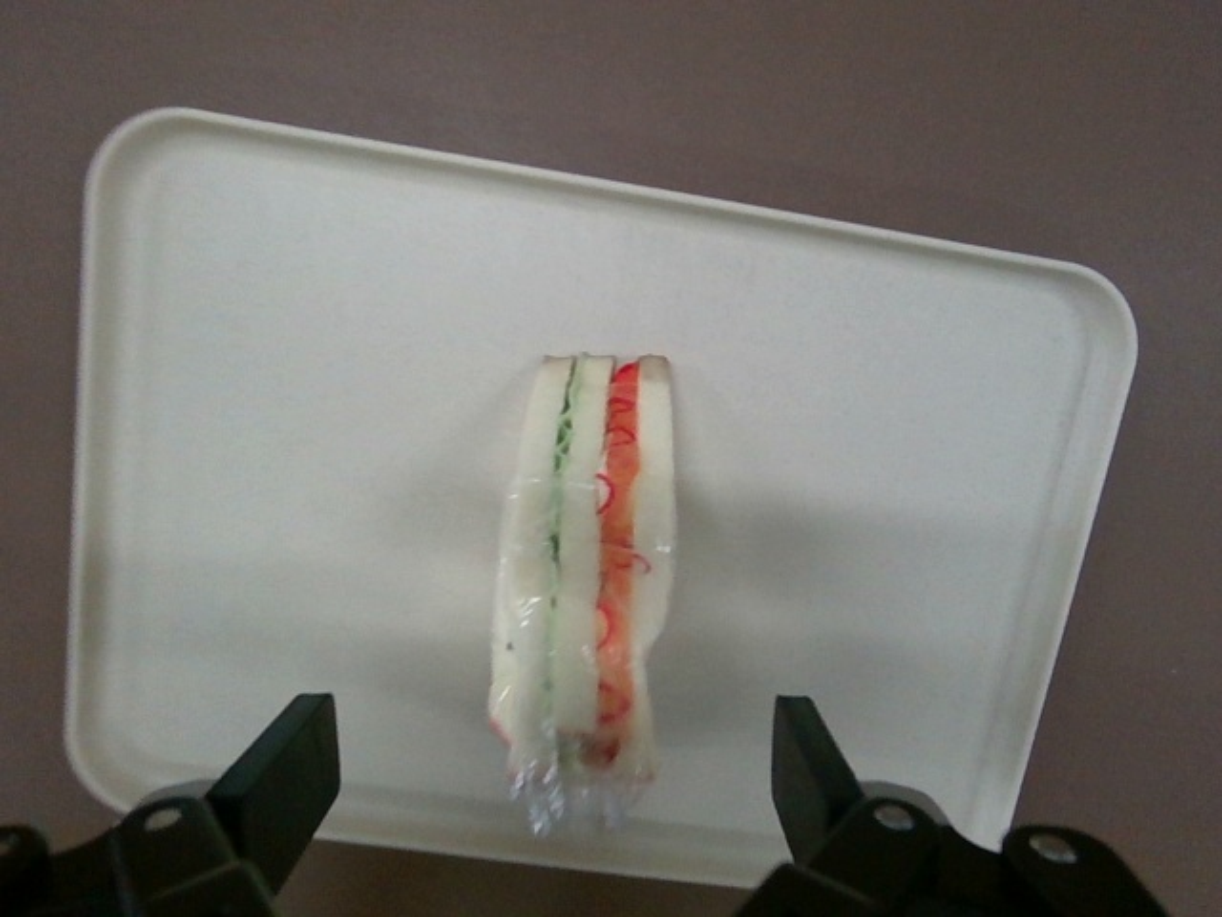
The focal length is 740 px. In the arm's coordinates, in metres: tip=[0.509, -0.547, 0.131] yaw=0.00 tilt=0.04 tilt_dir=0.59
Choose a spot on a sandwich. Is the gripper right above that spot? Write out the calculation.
Sandwich: at (583, 575)
Where the gripper would land: (567, 624)
Gap right in the picture ≈ 0.005 m
Gap up in the picture ≈ 0.013 m
Picture right, in the arm's axes = (cos(yaw), sin(yaw)) = (cos(0.00), sin(0.00)) = (1.000, 0.000)
Picture up, in the arm's axes = (-sin(yaw), cos(yaw)) = (0.000, 1.000)
Move = gap right × picture right + gap up × picture up = 0.005 × (1.000, 0.000) + 0.013 × (0.000, 1.000) = (0.005, 0.013) m
Target = tip + move = (0.509, -0.547) + (0.005, 0.013) = (0.514, -0.534) m
Distance to move = √(0.005² + 0.013²) = 0.014 m
Lined up (within 0.02 m)? 0.014 < 0.02, so yes
